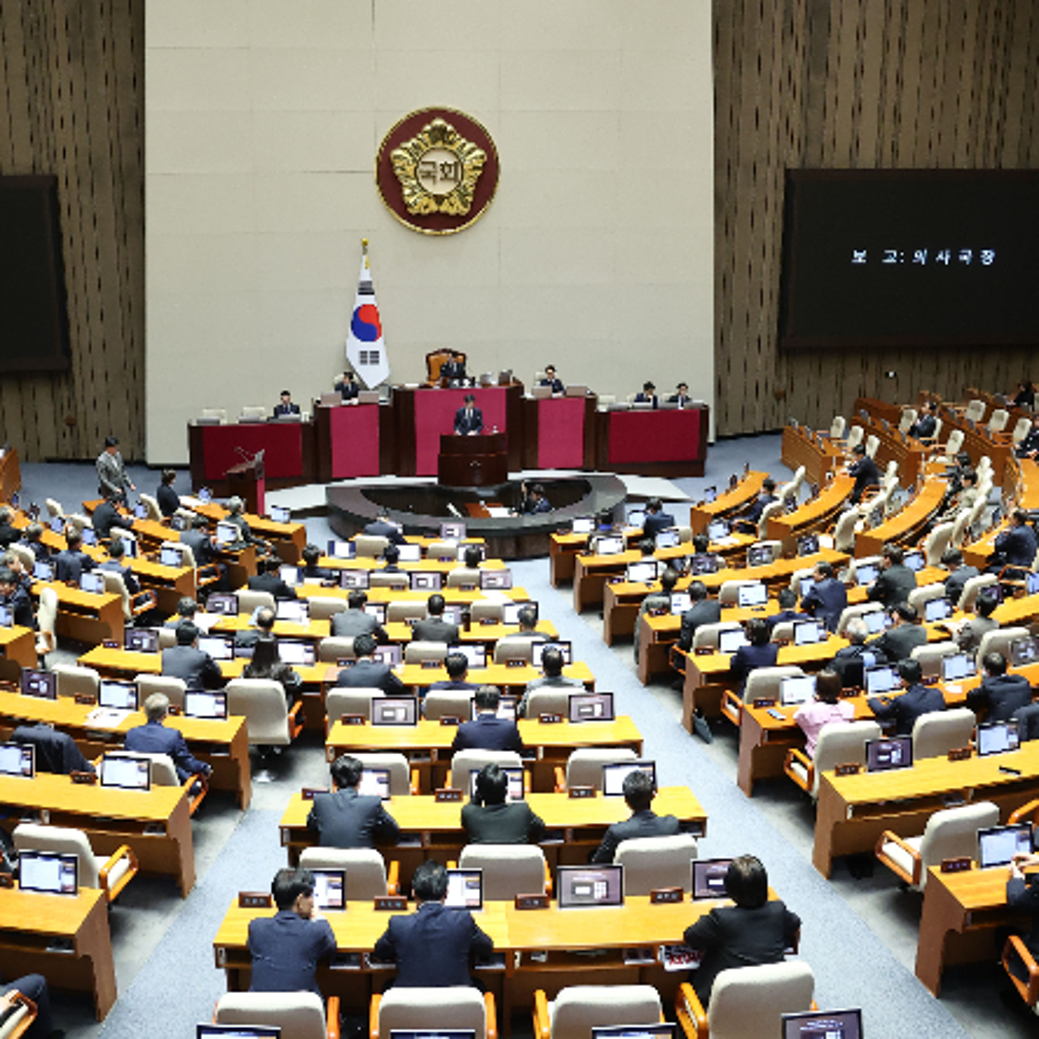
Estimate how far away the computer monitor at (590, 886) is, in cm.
602.3
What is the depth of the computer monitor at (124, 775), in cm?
745.3
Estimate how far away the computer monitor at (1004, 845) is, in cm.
634.0
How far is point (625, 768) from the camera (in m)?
7.332
